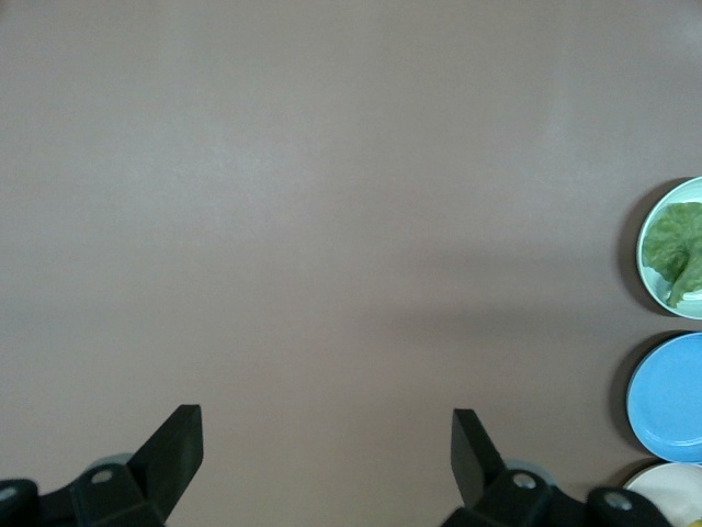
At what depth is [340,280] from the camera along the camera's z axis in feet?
1.959

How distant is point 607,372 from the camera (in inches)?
24.46

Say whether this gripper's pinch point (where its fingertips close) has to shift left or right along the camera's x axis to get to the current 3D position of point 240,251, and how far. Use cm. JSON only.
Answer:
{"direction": "left", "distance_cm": 14.7}

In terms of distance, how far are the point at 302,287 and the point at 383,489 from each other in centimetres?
33.2

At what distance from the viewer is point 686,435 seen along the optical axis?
24.75 inches

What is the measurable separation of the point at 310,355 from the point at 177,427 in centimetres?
48.3

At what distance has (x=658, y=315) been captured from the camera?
2.003 ft

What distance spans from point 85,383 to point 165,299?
0.580ft

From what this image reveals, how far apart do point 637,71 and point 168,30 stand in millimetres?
625

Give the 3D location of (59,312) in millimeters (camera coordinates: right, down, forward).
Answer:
(-419, 63, 598)

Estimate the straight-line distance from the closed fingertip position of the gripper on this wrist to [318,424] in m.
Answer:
0.493

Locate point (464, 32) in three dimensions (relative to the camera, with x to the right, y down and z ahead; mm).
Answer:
(145, -310, 555)

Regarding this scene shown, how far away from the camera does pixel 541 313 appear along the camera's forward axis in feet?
1.994

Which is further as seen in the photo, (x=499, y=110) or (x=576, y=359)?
(x=576, y=359)

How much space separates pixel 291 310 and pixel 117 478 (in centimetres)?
49.4

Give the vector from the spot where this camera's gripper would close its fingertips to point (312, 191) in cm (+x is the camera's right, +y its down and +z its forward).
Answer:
(-4.7, -16.7, 41.6)

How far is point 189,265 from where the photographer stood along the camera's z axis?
59.2 centimetres

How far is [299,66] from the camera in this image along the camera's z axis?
558 mm

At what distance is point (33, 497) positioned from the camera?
0.347 ft

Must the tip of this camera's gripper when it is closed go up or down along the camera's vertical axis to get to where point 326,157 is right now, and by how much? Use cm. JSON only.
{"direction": "up", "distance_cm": 21.2}

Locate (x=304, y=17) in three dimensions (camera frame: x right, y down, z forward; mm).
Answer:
(-65, -327, 550)

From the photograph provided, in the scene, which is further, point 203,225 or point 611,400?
point 611,400

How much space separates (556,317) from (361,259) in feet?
0.964

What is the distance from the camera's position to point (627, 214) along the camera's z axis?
0.590m
